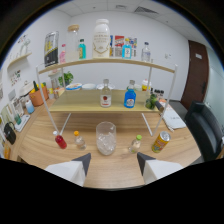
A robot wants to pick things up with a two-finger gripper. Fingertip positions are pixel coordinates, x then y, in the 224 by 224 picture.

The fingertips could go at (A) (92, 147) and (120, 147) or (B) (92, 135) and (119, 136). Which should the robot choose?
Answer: B

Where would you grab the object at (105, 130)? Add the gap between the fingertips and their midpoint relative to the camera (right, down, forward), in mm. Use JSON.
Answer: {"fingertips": [[93, 134], [118, 133]], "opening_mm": 83, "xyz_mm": [-20, 72, 282]}

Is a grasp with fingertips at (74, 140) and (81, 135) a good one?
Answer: No

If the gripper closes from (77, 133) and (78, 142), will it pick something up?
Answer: No

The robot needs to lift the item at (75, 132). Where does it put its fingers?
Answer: [[73, 138], [82, 137]]

